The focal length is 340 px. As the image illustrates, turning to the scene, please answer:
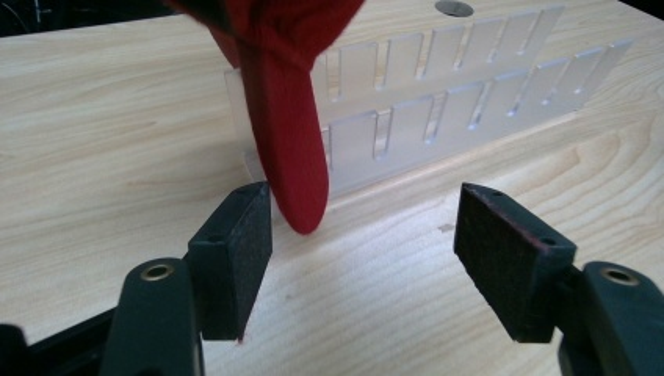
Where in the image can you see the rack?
[472,102]

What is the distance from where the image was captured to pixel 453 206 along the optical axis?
0.274 metres

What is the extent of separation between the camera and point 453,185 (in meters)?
0.286

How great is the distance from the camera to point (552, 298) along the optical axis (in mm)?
73

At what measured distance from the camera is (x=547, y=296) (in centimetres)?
7.3
